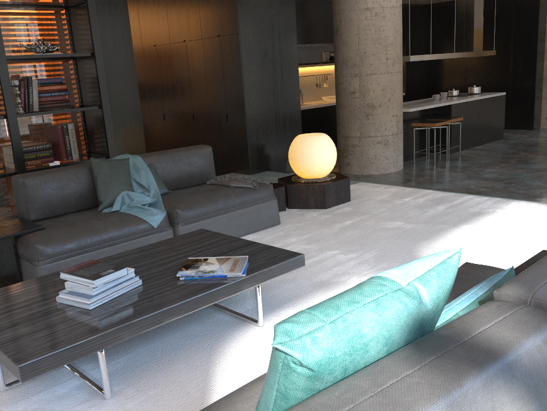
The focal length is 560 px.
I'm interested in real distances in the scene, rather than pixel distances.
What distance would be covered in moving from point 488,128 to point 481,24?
79.3 inches

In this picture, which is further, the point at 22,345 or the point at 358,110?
the point at 358,110

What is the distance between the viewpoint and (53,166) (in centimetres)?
536

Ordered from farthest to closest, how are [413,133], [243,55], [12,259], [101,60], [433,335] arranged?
[413,133]
[243,55]
[101,60]
[12,259]
[433,335]

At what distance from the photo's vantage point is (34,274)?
11.2 feet

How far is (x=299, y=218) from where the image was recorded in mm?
4860

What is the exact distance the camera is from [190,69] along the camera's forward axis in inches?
298

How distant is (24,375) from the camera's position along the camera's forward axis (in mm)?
1978

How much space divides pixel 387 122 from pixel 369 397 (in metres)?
8.17

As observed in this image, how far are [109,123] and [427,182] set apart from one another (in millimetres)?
4622

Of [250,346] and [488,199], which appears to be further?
[488,199]

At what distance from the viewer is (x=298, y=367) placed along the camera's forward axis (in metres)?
1.09

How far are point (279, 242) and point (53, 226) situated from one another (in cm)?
161

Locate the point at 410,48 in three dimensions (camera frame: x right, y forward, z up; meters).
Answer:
(3.35, 13.82, 3.83)

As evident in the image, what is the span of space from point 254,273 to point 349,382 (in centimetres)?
167

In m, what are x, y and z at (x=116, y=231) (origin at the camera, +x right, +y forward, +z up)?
(-1.04, 3.68, -0.17)

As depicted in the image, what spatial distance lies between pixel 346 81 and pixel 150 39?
3.03m

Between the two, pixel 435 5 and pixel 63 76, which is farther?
pixel 435 5

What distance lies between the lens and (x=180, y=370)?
245cm

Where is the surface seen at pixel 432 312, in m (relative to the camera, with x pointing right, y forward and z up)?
(0.35, 1.24, -0.24)

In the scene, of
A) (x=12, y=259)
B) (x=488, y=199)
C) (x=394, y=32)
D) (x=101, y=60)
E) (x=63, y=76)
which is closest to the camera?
(x=12, y=259)

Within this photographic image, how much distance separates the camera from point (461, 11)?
36.2 ft

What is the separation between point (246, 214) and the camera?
4.44m
